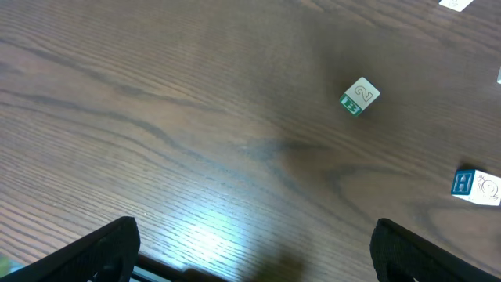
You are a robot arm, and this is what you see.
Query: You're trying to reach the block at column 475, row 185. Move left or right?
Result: right
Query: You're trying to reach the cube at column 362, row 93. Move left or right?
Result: right
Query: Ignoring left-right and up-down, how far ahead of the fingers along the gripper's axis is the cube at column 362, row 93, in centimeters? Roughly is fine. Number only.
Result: 22
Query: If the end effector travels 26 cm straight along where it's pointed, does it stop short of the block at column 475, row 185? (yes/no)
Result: No
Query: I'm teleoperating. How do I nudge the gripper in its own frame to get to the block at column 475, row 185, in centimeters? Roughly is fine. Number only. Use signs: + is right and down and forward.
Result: [24, 9, 15]
